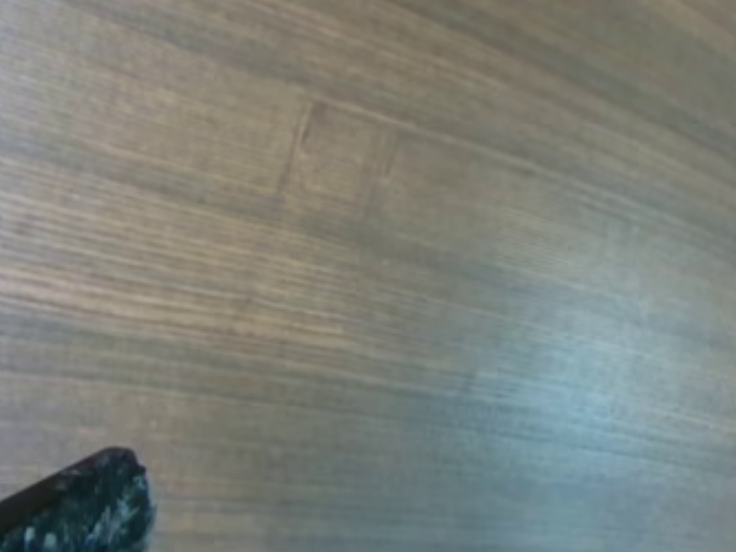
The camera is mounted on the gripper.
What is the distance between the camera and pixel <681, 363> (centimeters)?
roughly 36.8 cm

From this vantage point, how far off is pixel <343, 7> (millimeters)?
roughly 282 mm

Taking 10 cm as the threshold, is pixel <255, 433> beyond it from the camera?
yes

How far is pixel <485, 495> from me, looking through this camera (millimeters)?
roughly 333 mm

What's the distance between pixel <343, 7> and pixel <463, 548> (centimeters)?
roughly 24.2 cm

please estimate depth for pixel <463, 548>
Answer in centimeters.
roughly 33.2 cm

